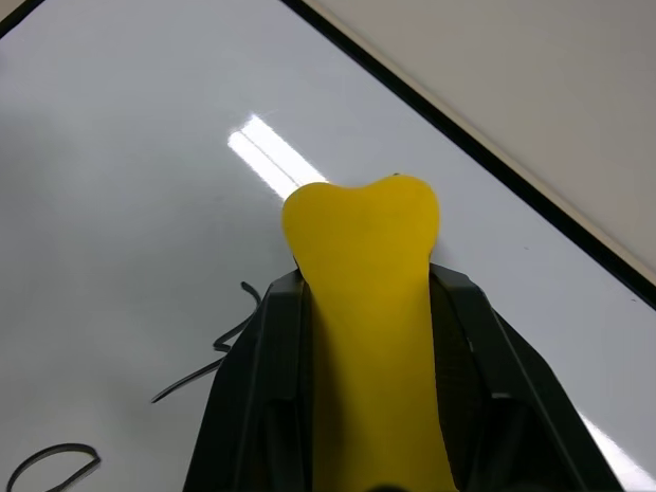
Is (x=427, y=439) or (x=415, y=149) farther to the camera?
(x=415, y=149)

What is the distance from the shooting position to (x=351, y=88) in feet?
0.400

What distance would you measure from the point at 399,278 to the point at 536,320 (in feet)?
0.136

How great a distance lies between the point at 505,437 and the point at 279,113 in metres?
0.100

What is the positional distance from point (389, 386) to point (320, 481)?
0.075ft

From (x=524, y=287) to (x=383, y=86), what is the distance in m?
0.068

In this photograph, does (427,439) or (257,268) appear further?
(257,268)

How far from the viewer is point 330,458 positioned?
82 mm

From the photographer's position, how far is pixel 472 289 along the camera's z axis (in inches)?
3.19

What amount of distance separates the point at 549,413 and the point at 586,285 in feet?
0.185

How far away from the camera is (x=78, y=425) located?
0.108m

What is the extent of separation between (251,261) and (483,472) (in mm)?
75

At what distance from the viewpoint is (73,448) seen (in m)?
0.107

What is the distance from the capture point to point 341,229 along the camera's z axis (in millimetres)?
91

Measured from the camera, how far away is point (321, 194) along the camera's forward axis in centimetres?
9.3

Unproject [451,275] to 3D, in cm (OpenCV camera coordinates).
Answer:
(2.7, 0.6, 9.0)

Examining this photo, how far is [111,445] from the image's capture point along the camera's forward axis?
0.107 meters

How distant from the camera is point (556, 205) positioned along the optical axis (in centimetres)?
11.0

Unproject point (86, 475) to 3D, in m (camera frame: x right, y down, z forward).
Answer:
(-0.062, 0.059, 0.106)

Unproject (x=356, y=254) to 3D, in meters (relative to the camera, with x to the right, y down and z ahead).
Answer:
(0.006, 0.002, 0.090)
